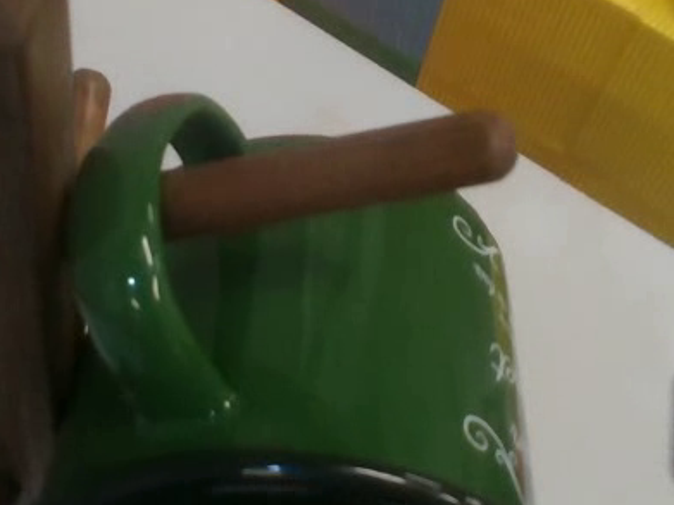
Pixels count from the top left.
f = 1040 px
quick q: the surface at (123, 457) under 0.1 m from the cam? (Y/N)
N

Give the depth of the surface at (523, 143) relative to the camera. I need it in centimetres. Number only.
101.4

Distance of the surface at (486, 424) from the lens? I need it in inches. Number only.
5.9

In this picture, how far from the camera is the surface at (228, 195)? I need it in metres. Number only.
0.139

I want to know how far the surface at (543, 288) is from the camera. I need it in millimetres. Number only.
505

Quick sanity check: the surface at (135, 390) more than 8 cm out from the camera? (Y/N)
Y

